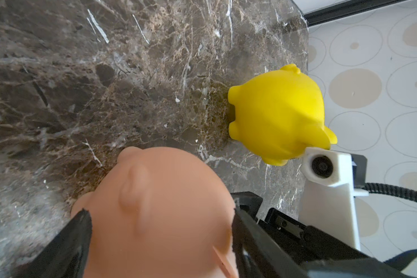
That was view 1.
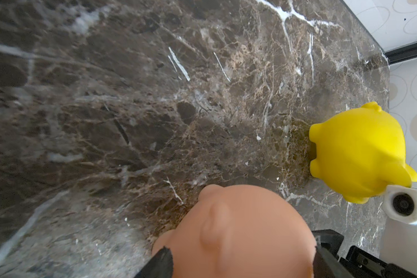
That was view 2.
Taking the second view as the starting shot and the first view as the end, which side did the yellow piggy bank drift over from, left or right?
right

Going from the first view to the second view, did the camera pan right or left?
left

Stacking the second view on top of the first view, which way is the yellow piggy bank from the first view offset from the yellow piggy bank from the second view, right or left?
left

